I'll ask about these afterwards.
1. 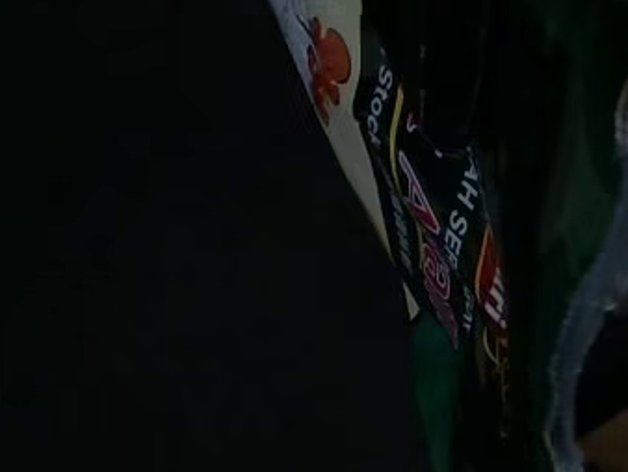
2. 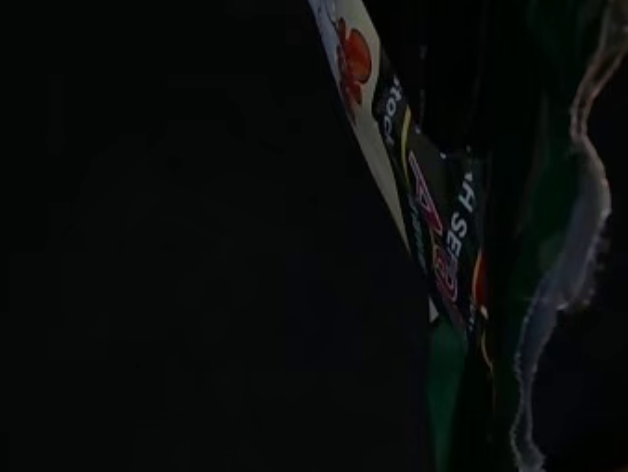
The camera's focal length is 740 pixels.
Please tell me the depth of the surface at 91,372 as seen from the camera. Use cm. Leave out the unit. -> 70.0
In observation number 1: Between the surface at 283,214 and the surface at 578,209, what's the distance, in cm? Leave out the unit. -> 61.0
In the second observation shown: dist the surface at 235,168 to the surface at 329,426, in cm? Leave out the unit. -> 25.1
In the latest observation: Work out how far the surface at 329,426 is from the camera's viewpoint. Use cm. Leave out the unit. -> 68.4
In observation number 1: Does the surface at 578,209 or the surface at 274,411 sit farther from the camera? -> surface at 274,411
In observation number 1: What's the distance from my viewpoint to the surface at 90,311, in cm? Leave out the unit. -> 72.4
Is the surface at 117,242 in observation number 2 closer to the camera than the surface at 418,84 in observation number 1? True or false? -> false
